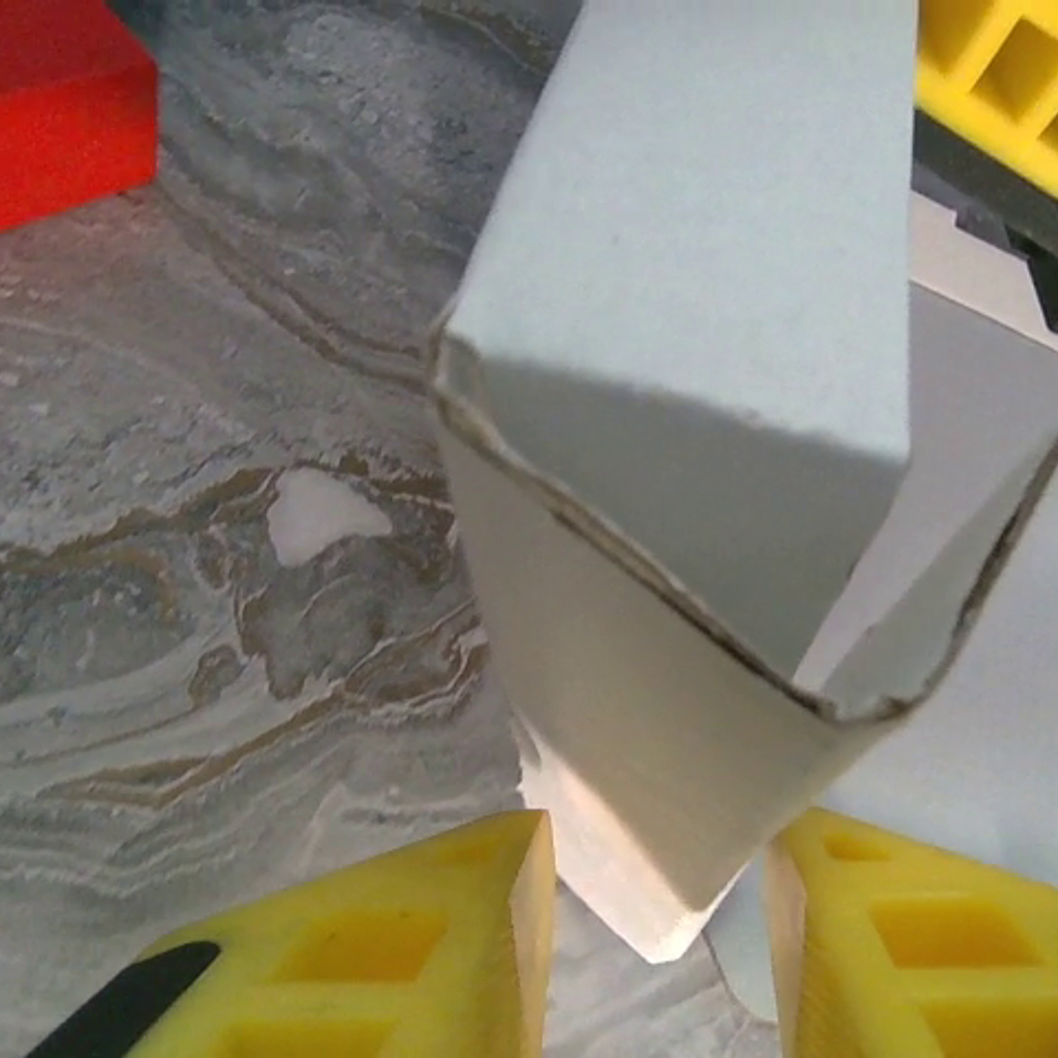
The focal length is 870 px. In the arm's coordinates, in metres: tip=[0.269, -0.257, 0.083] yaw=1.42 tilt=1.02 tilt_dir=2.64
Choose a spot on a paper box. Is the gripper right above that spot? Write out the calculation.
Paper box: pixel (675, 289)
Going straight down, the gripper lands at: (461, 899)
Offset right in the picture ≈ -0.027 m (measured parallel to the ground, though from here the point appears right of the landing spot)
Offset up in the picture ≈ 0.025 m
Picture right, in the arm's axes = (cos(yaw), sin(yaw)) = (cos(1.42), sin(1.42)) = (0.150, 0.989)
Picture up, in the arm's axes = (-sin(yaw), cos(yaw)) = (-0.989, 0.150)
Move = offset right × picture right + offset up × picture up = -0.027 × (0.150, 0.989) + 0.025 × (-0.989, 0.150) = (-0.029, -0.023) m
New position = tip + move = (0.269, -0.257) + (-0.029, -0.023) = (0.240, -0.280) m
Distance to move = √((-0.029)² + (-0.023)²) = 0.037 m
Lined up (within 0.02 m)? 0.037 ≥ 0.02, so no
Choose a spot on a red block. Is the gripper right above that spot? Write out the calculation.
Red block: pixel (16, 111)
Going straight down, the gripper lands at: (461, 899)
Offset right in the picture ≈ -0.092 m
Offset up in the picture ≈ 0.107 m
Picture right, in the arm's axes = (cos(yaw), sin(yaw)) = (cos(1.42), sin(1.42)) = (0.150, 0.989)
Picture up, in the arm's axes = (-sin(yaw), cos(yaw)) = (-0.989, 0.150)
Move = offset right × picture right + offset up × picture up = -0.092 × (0.150, 0.989) + 0.107 × (-0.989, 0.150) = (-0.120, -0.075) m
New position = tip + move = (0.269, -0.257) + (-0.120, -0.075) = (0.149, -0.332) m
Distance to move = √((-0.120)² + (-0.075)²) = 0.142 m
Lined up (within 0.02 m)? 0.142 ≥ 0.02, so no
